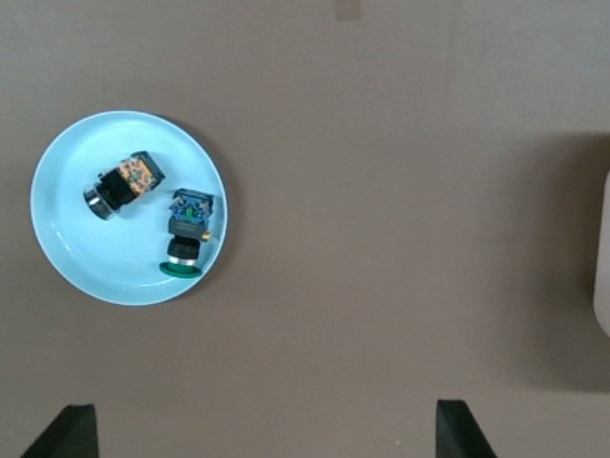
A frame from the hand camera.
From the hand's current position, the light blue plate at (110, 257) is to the left.
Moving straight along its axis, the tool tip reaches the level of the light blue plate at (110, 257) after 0.389 m.
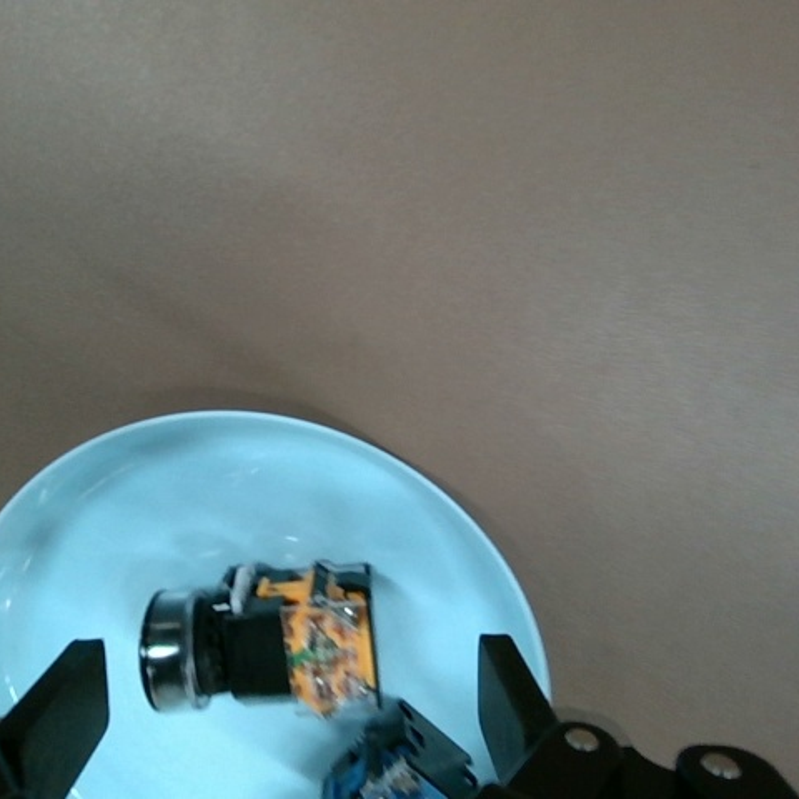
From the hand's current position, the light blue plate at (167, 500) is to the left.
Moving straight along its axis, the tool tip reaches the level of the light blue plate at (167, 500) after 0.041 m.
